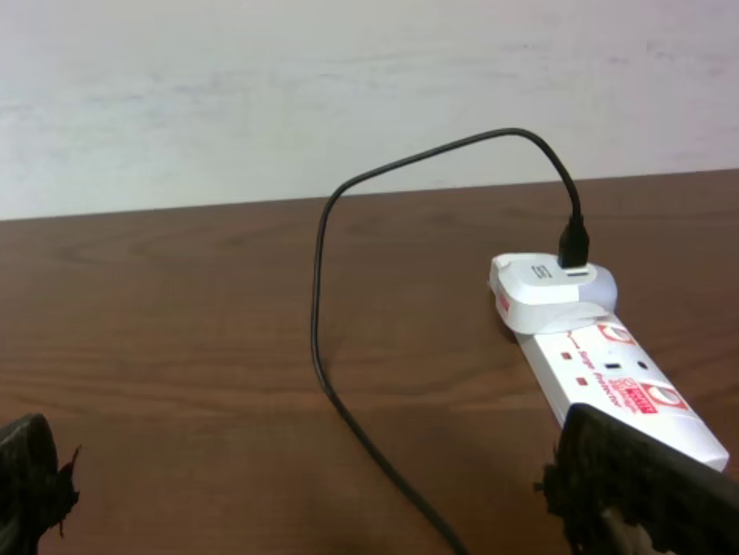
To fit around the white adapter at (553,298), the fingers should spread 5cm.
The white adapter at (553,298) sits 32cm from the camera.
